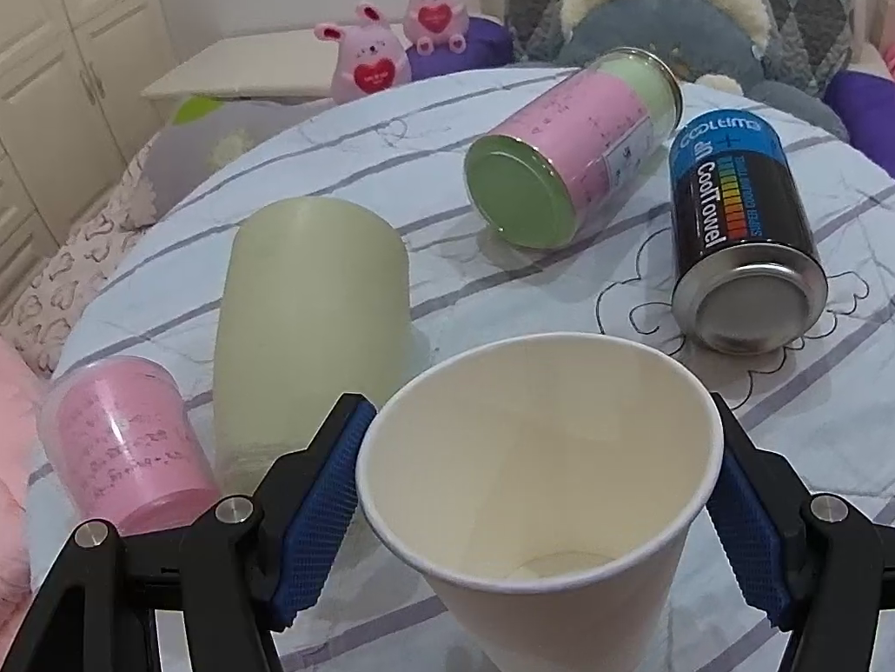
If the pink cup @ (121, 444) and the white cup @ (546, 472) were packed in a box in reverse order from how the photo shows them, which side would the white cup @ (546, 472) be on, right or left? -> left
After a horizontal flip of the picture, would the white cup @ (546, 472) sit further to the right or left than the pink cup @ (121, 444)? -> left
